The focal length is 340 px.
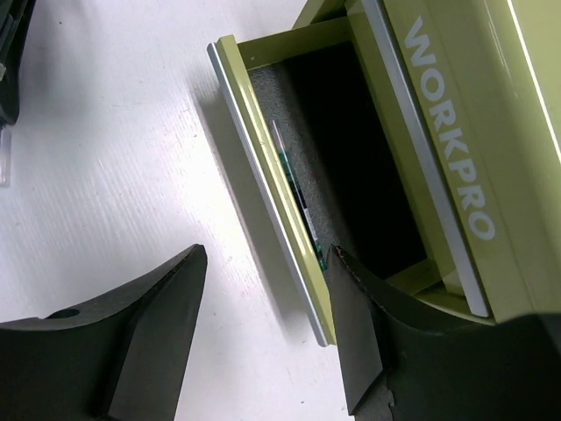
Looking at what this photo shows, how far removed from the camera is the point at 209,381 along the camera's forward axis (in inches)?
12.10

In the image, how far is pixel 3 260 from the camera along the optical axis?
0.27 metres

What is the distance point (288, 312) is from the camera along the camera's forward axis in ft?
1.08

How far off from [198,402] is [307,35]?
13.04 inches

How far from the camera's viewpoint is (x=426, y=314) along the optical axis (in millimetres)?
78

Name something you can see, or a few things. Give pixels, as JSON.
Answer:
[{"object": "thin green pen", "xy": [294, 188]}]

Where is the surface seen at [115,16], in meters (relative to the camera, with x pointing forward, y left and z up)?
(0.294, 0.144, 0.173)

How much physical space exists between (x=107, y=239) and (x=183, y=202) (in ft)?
0.23

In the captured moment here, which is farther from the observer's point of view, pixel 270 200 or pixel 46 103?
pixel 46 103

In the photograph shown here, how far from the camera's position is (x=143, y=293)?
0.299ft

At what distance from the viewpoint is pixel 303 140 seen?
0.32 meters

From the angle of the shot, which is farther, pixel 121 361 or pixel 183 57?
pixel 183 57

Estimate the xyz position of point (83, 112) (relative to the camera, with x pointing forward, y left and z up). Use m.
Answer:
(0.286, 0.166, 0.087)

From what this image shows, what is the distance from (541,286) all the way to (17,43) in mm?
358

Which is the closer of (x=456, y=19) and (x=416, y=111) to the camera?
(x=456, y=19)

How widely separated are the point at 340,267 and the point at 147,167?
23.0cm

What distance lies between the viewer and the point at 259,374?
1.048ft

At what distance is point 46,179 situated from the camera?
0.910 feet
